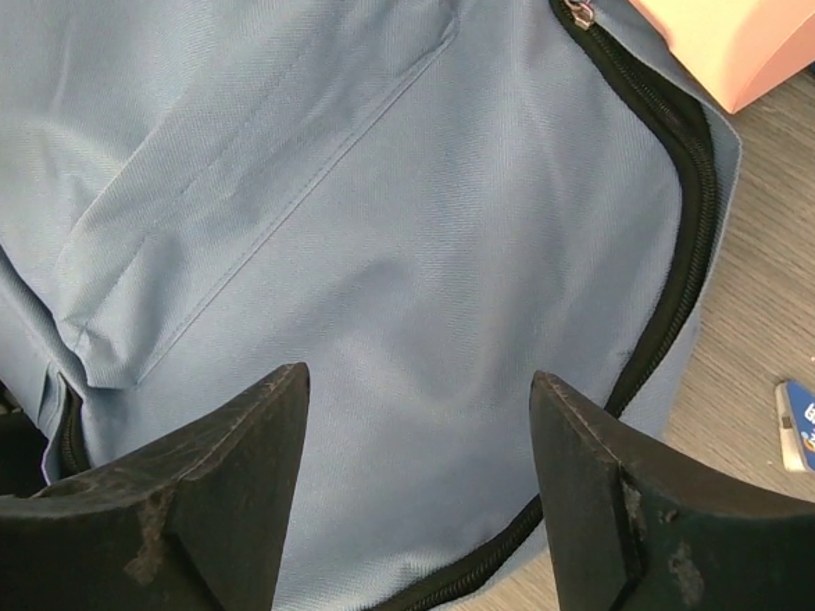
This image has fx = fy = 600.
- Is the fabric at (322, 218) farther from the gripper's fingertips than 7.2 cm, taking the shortest straight path?
- yes
- In this frame, does nudging the curved zipper at (682, 232) right put more distance between it and the gripper?
- yes
- Hey, if I nudge the gripper 10 cm forward, are the fingertips going to end up short of the curved zipper at (682, 232)?
- no
